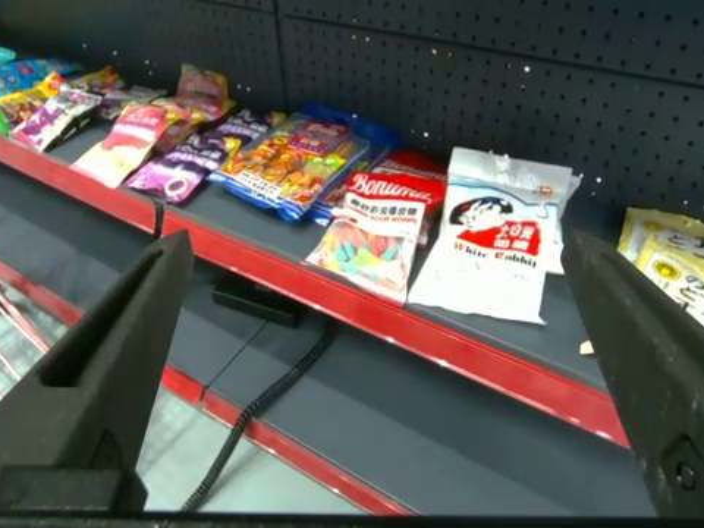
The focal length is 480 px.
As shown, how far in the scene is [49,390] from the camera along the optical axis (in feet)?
0.25

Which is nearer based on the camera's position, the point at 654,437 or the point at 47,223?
the point at 654,437

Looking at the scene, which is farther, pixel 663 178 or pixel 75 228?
pixel 75 228

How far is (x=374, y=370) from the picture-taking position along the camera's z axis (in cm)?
91.0

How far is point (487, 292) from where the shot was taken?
19.64 inches

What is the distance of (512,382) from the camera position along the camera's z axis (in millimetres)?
482

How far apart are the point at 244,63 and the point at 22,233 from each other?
2.686 ft

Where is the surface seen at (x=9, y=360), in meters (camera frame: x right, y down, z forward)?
(-0.772, 0.217, 1.057)

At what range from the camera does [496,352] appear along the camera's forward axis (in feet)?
1.57

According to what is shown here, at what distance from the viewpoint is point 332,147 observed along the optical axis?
677 mm

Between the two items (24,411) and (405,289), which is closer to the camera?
(24,411)

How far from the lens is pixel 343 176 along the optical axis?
0.65m

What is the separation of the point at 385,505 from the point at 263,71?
736 millimetres

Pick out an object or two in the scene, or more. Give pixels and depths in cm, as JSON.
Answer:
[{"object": "white candy bag", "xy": [497, 236], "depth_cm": 52.3}]

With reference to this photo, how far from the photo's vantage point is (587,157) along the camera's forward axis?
24.31 inches

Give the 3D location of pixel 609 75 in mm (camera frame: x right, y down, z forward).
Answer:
(287, -211, 545)

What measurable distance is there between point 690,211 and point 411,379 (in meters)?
0.51

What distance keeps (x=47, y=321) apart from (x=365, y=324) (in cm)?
93.0
